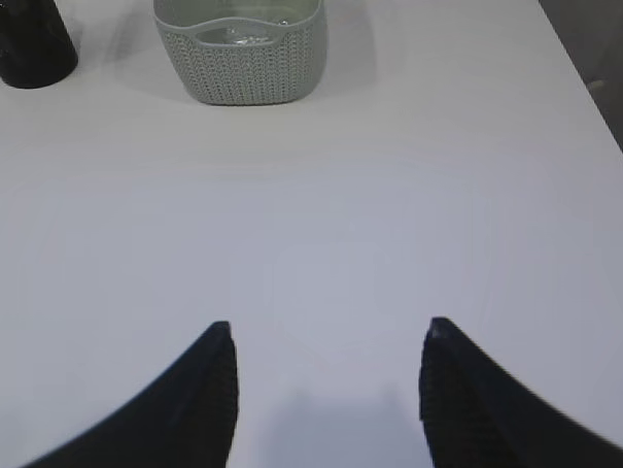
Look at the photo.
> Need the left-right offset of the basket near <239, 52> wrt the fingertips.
Left 2.7 inches.
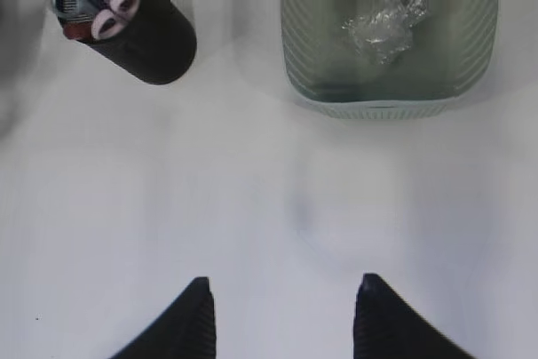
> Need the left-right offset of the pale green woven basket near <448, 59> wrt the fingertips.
Right 6.1 inches.
